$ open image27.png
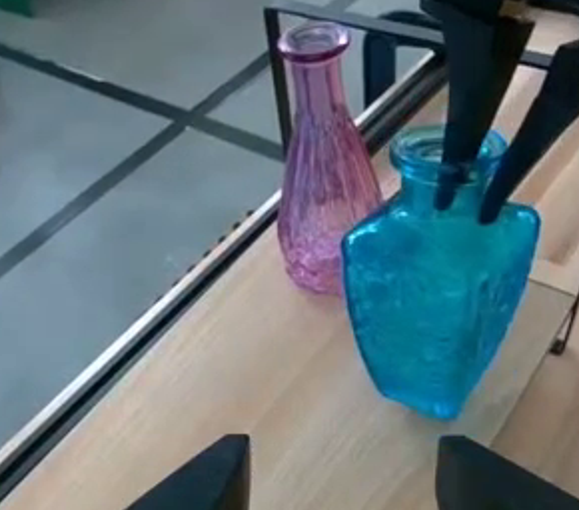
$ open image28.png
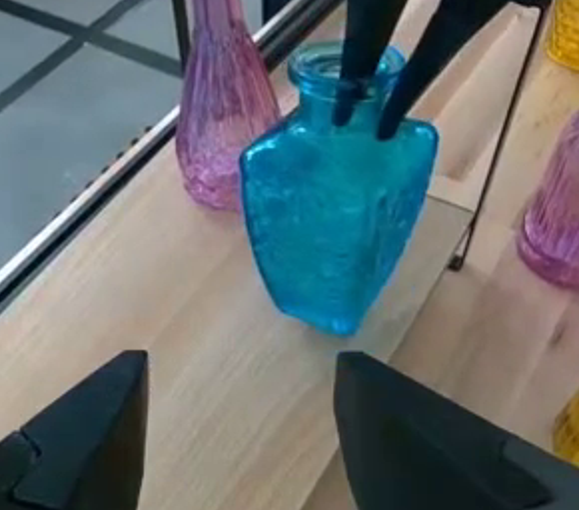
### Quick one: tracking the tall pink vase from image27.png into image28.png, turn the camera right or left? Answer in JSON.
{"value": "left"}

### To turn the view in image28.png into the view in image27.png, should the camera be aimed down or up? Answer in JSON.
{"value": "up"}

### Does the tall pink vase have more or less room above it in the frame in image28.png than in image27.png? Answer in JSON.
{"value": "less"}

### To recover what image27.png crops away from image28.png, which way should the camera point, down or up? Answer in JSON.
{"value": "down"}

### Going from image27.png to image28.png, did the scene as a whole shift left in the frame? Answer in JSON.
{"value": "yes"}

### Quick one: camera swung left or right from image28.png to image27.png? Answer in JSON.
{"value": "left"}

